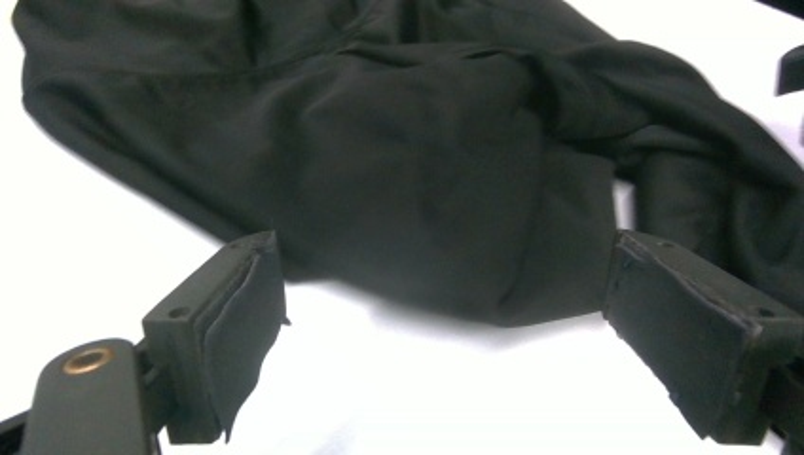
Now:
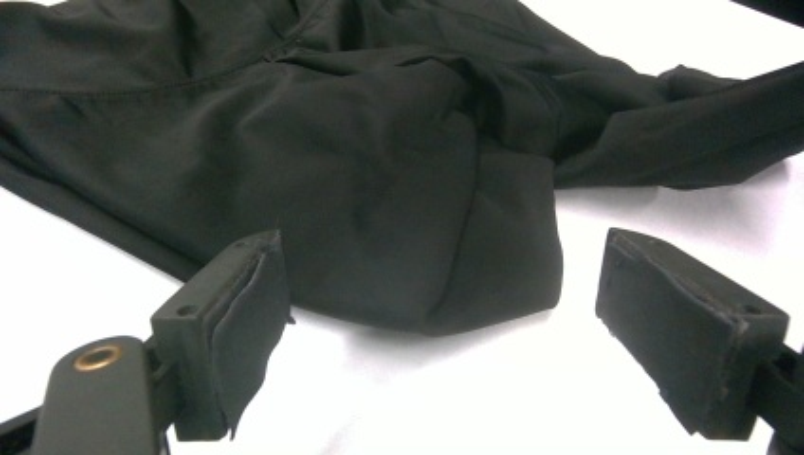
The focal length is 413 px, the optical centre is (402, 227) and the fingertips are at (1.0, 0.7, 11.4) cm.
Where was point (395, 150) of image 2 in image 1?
[464, 142]
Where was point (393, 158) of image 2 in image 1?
[462, 150]
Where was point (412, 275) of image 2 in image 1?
[481, 266]
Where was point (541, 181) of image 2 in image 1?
[603, 181]
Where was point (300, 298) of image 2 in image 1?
[367, 283]
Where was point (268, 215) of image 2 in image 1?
[337, 200]
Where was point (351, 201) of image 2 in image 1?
[420, 190]
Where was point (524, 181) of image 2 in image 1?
[587, 180]
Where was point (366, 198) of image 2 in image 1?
[435, 187]
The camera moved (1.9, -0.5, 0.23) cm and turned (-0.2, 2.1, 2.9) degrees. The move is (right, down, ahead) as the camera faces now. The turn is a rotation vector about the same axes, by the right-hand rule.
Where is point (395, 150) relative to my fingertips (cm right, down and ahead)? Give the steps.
Match in image 1: (464, 142)
Lens distortion: small
With the camera's turn undone = (464, 142) rotated by (0.2, -2.1, -2.9) degrees = (444, 138)
Shift in x = 444 − 395 = 49 px
Pixels from centre = 444 − 402 = 42 px
Depth = (focal length × move right − pixels from centre × move ahead) ÷ shift = (413 × 1.9 − 42 × 0.23) ÷ 49 = (784.7 − 9.66) ÷ 49 = 775.04 ÷ 49 = 15.8 cm
Right of the camera = (x − centre x) × depth ÷ focal length = (395 − 402) × 15.8 ÷ 413 = -0.3 cm
Down from the camera = (y − centre y) × depth ÷ focal length = (150 − 227) × 15.8 ÷ 413 = -2.9 cm
From the fingertips = (right, down, depth) − fingertips = (-0.3, -2.9, 15.8) − (1.0, 0.7, 11.4) = (-1.3, -3.6, 4.4) cm
Would the fingertips close on that exact spot? no
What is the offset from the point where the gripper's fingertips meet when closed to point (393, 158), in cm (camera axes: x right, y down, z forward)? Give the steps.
Match in image 1: (462, 150)
Lens distortion: small
With the camera's turn undone = (462, 150) rotated by (0.2, -2.1, -2.9) degrees = (443, 146)
Shift in x = 443 − 393 = 50 px
Pixels from centre = 443 − 402 = 41 px
Depth = (focal length × move right − pixels from centre × move ahead) ÷ shift = (413 × 1.9 − 41 × 0.23) ÷ 50 = (784.7 − 9.43) ÷ 50 = 775.27 ÷ 50 = 15.5 cm
Right of the camera = (x − centre x) × depth ÷ focal length = (393 − 402) × 15.5 ÷ 413 = -0.3 cm
Down from the camera = (y − centre y) × depth ÷ focal length = (158 − 227) × 15.5 ÷ 413 = -2.6 cm
From the fingertips = (right, down, depth) − fingertips = (-0.3, -2.6, 15.5) − (1.0, 0.7, 11.4) = (-1.3, -3.3, 4.1) cm
Would the fingertips close on that exact spot? no
